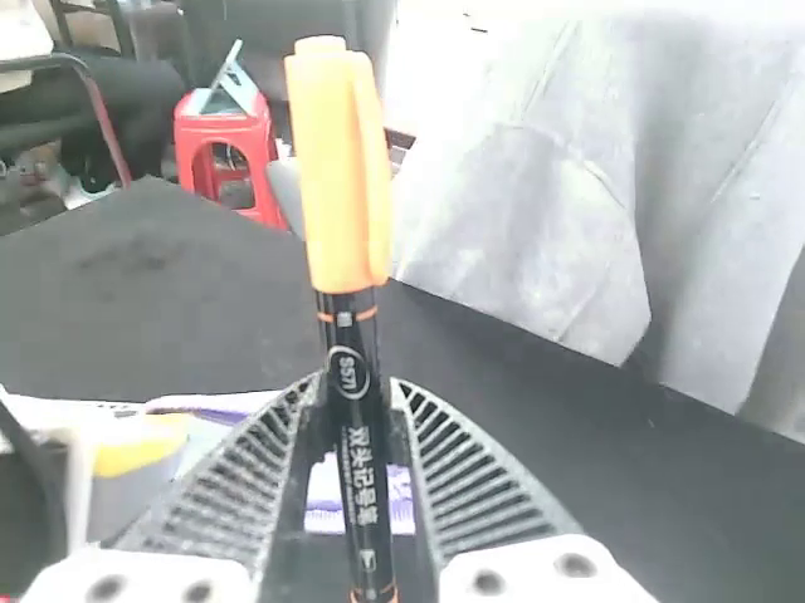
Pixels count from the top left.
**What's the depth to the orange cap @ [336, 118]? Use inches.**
About 4 inches from the camera.

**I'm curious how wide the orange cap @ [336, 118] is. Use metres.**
About 0.02 metres across.

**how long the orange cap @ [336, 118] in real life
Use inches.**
I'd put the orange cap @ [336, 118] at 2 inches.

